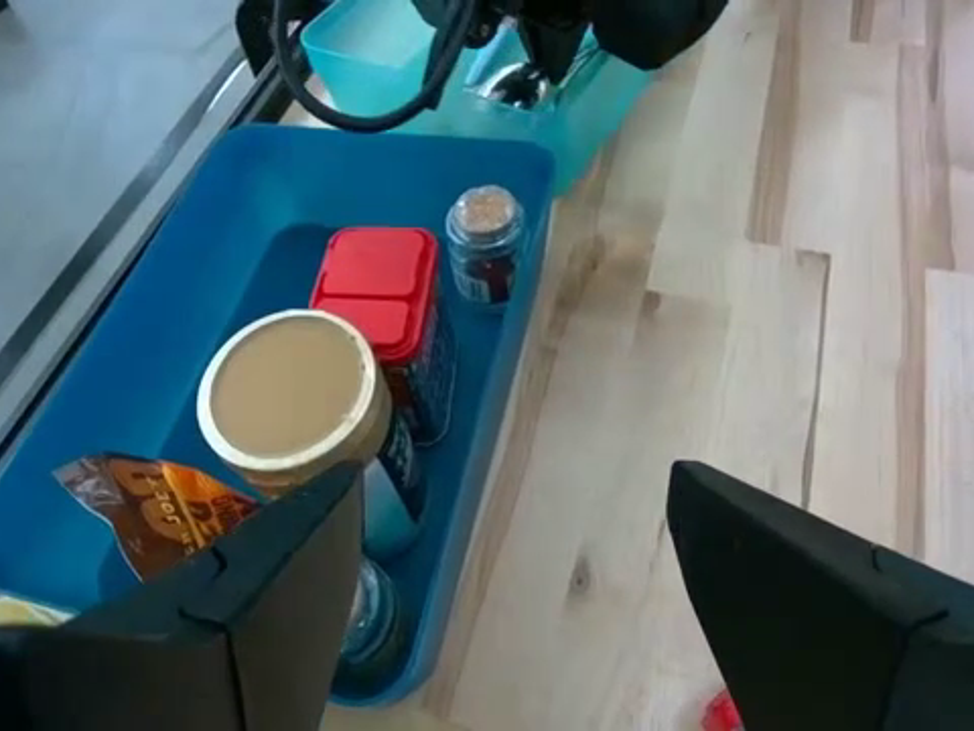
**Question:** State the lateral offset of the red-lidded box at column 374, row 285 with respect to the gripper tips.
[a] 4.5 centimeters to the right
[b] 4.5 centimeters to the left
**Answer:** [b]

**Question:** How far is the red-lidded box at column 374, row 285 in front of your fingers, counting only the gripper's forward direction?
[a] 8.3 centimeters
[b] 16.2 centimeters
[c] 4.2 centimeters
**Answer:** [b]

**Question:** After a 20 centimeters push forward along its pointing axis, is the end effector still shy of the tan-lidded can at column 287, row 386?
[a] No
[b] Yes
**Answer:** [a]

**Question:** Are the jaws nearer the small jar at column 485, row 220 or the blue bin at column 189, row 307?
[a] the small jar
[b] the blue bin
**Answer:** [a]

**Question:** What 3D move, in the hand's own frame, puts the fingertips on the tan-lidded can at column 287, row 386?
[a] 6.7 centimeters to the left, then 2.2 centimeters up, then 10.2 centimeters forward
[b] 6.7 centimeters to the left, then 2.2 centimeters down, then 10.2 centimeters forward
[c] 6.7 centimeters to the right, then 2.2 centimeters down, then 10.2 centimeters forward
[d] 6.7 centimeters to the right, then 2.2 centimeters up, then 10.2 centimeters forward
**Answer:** [b]

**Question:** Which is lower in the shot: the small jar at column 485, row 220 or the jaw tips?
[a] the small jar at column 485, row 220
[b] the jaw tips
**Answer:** [b]

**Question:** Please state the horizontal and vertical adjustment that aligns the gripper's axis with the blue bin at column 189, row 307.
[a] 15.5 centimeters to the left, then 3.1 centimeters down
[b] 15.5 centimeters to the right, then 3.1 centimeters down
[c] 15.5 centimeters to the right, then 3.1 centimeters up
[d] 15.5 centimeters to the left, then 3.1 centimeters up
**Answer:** [a]

